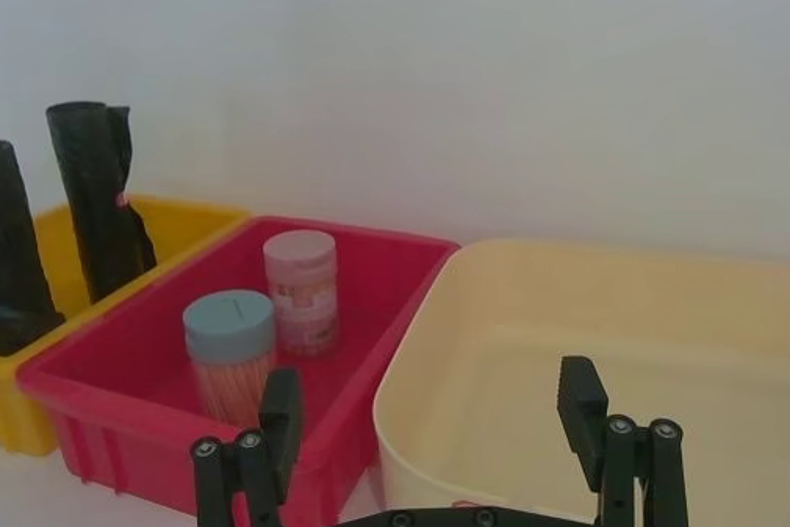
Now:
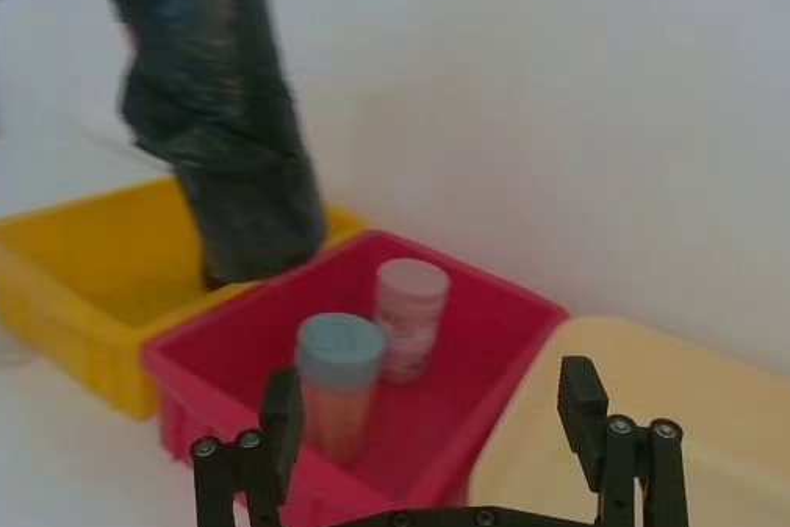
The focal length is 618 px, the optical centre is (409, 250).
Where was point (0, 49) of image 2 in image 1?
out of view
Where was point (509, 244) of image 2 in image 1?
[393, 200]
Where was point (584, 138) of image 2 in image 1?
[434, 77]
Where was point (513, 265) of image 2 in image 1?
[402, 218]
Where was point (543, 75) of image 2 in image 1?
[381, 26]
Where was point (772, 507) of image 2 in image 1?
[683, 374]
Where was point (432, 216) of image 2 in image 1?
[314, 192]
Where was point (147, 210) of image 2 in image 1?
hidden
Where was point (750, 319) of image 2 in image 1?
[626, 210]
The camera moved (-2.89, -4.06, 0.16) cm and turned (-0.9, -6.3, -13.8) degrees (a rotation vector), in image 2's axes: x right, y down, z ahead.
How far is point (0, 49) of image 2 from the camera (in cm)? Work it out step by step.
In image 1: out of view, so can't triangulate
Depth: about 79.7 cm
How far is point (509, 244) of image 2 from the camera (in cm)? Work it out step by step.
In image 1: (393, 200)
Lens distortion: small
Corrected for the turn = (393, 200) rotated by (0.9, 6.3, 13.8) degrees = (474, 196)
Disparity in y = 196 - 244 = -48 px
Pixels from centre = 196 - 250 = -54 px
Depth = (focal length * move down - pixels from centre * move ahead) / disparity = (618 * (-4.06) - (-54) * 0.16) / (-48) = (-2509.08 - (-8.64)) / (-48) = -2500.44 / (-48) = 52.1 cm
